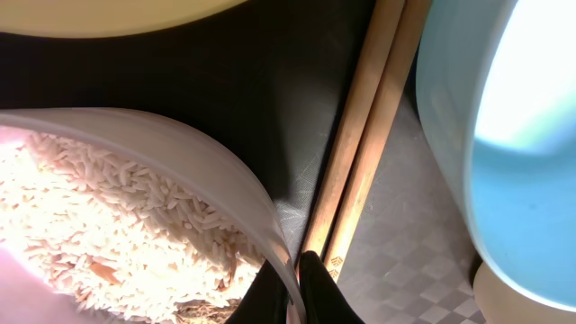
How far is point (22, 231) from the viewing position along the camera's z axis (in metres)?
0.096

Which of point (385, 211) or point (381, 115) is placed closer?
point (381, 115)

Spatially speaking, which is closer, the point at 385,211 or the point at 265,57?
the point at 265,57

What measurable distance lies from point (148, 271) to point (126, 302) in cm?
1.9

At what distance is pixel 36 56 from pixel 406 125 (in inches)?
4.44

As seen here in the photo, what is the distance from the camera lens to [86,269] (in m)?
0.105

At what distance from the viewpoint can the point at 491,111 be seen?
98mm

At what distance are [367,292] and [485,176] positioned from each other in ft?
0.240

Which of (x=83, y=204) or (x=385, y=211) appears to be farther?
(x=385, y=211)

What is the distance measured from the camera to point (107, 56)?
8.2 cm

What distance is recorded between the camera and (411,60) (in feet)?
0.287

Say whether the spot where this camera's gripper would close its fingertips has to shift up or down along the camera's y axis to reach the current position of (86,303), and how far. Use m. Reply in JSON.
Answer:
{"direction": "down", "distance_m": 0.020}

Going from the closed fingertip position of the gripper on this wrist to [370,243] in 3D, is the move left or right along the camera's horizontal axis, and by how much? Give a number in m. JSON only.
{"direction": "right", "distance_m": 0.035}

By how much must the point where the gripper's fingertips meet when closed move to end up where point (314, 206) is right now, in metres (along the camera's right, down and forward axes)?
(0.010, -0.017, 0.016)

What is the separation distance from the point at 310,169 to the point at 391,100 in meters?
0.035

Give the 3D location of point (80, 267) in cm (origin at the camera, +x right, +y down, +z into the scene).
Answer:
(-7.6, 3.8, 10.5)

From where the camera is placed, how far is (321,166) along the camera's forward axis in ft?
0.341

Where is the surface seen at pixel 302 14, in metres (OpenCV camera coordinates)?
(0.004, -0.041, 0.081)

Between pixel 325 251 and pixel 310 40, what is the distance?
0.082 metres

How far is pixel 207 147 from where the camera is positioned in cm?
8.6

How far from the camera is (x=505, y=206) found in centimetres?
9.7

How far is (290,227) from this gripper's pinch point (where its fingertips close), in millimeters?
21

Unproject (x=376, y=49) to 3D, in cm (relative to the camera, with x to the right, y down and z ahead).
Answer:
(2.5, -3.2, 8.4)

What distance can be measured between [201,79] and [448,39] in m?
0.066

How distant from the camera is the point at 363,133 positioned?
0.324ft
